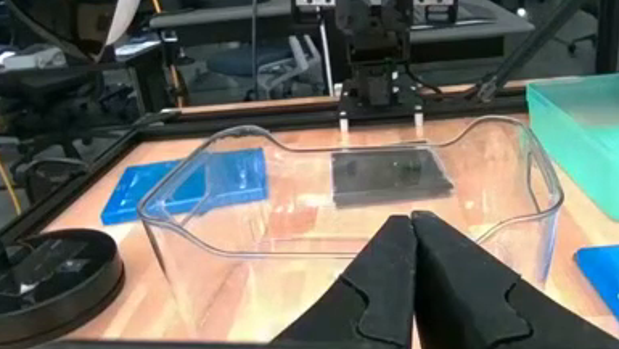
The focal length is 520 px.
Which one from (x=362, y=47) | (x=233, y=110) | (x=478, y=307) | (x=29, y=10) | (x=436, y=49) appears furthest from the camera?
(x=436, y=49)

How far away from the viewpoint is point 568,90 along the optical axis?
67.9 cm

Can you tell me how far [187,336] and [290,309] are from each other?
0.076 m

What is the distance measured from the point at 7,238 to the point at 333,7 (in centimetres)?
42.1

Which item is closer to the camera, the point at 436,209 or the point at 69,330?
the point at 69,330

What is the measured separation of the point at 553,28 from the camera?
71.1 cm

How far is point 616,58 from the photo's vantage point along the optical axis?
2.387 ft

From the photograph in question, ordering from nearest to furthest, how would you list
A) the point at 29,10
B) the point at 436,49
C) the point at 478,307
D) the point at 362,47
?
the point at 478,307 < the point at 29,10 < the point at 362,47 < the point at 436,49

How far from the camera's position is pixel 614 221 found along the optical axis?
45.5 centimetres

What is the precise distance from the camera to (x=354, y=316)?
6.4 centimetres

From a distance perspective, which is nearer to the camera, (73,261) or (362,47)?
(73,261)

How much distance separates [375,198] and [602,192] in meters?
0.218

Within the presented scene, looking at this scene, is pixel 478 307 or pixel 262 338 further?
pixel 262 338

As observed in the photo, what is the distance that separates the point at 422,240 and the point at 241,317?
32.1 centimetres

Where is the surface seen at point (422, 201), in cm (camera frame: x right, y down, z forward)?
(11.5, 2.8, 52.6)

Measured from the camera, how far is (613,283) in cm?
36.8

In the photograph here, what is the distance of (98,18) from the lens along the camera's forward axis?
0.332 m

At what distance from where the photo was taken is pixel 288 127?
0.802 m

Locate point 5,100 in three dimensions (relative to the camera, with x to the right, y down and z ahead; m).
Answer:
(-1.768, -0.436, 3.134)

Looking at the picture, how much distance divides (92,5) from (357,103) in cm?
49.6

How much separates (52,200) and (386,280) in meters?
0.626

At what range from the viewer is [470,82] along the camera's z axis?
82.5cm

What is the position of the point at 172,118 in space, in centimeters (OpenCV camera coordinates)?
(-22.3, -9.4, 87.2)
